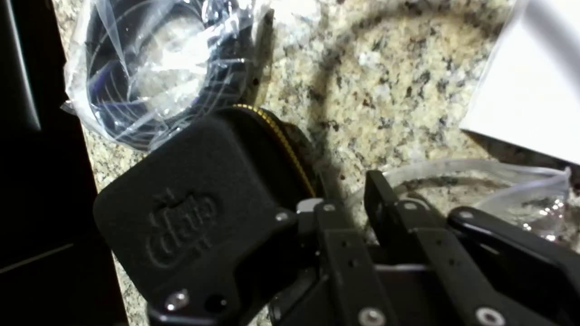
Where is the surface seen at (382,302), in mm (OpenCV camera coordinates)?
(20, 30, 73)

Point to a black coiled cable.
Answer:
(229, 81)

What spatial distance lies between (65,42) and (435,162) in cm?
31.7

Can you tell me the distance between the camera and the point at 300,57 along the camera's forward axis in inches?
8.60

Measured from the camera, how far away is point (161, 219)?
199mm

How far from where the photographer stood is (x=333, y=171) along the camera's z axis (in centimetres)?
22.0

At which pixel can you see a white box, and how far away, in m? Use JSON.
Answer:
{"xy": [534, 99], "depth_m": 0.141}

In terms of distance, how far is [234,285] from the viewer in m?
0.089

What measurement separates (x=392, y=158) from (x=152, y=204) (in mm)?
149

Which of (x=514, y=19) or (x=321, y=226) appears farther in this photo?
(x=514, y=19)

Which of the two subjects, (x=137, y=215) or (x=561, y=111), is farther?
(x=137, y=215)

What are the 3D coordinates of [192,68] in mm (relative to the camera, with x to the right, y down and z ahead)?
(-70, -67, 233)

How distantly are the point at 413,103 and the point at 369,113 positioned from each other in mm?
26

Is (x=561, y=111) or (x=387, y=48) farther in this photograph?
(x=387, y=48)

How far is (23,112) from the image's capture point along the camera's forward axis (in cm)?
86.5

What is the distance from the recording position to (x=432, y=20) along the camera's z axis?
0.188m

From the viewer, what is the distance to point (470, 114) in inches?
6.29

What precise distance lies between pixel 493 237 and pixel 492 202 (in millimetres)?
94

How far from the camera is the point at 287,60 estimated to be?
0.222 metres
